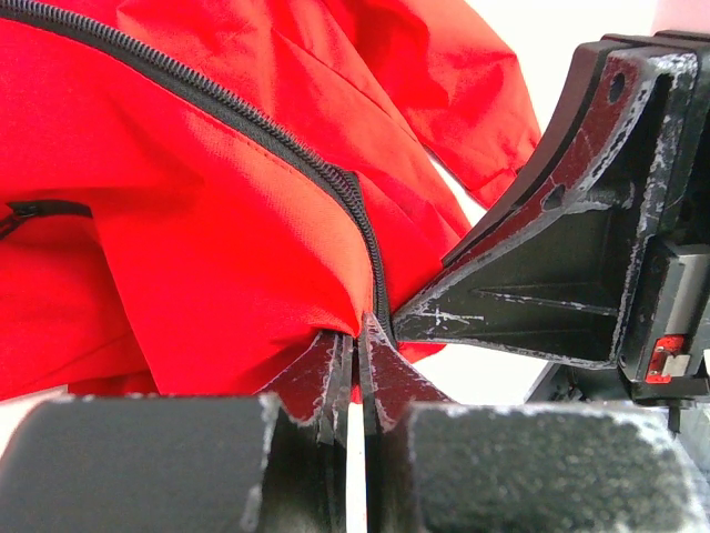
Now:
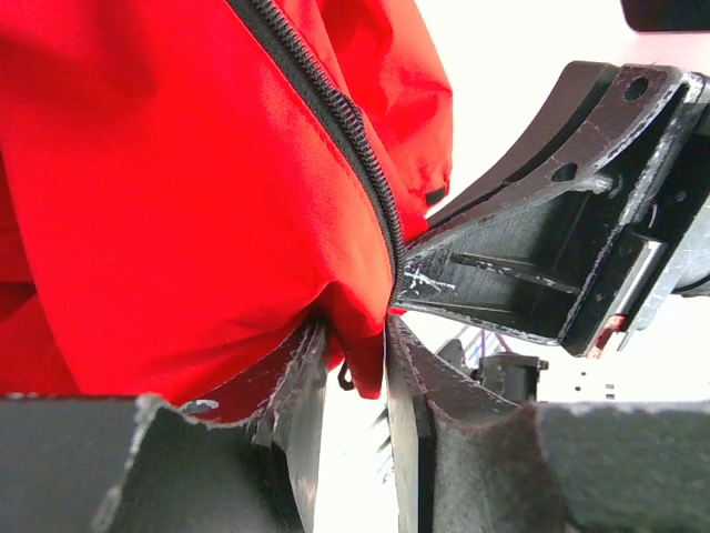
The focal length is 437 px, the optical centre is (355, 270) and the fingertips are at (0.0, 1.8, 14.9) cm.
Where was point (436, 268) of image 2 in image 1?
[456, 304]
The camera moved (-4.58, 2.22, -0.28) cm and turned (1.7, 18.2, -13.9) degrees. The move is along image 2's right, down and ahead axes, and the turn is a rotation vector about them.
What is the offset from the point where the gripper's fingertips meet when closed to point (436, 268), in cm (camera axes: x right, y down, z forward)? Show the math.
Match in image 1: (456, 304)
Lens distortion: small
Without the rotation = (456, 304) rotated by (-1.7, -18.2, 13.9) degrees = (304, 323)
Parallax in x = 304 - 436 = -132 px
Pixels from centre = 304 - 355 = -51 px
Depth = (focal length · move right - pixels from centre · move ahead) / parallax = (437 · (-4.58) - (-51) · (-0.28)) / (-132) = (-2001.46 - 14.28) / (-132) = -2015.74 / (-132) = 15.3 cm
Right of the camera = (x - centre x) · depth / focal length = (436 - 355) · 15.3 / 437 = 2.8 cm
Down from the camera = (y - centre y) · depth / focal length = (268 - 270) · 15.3 / 437 = -0.1 cm
Offset = (right, down, depth) - fingertips = (2.8, -0.1, 15.3) - (0.0, 1.8, 14.9) = (2.8, -1.9, 0.4) cm
Would closing now pinch that exact spot? no
